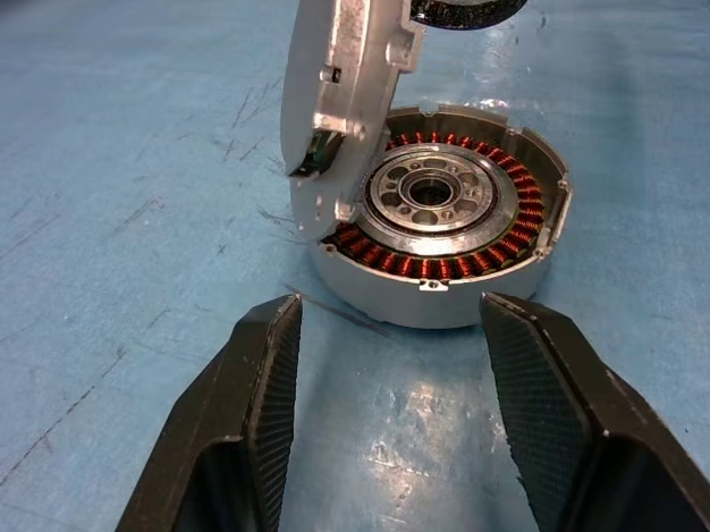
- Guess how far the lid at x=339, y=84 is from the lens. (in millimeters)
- 98 millimeters
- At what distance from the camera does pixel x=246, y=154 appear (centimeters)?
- 22.9 centimeters
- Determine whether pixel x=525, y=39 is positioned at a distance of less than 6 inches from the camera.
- no
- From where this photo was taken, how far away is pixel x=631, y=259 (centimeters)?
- 16.5 centimeters
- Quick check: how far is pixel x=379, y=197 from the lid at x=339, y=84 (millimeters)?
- 59 millimeters
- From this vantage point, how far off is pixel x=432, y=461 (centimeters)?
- 12.1 centimeters
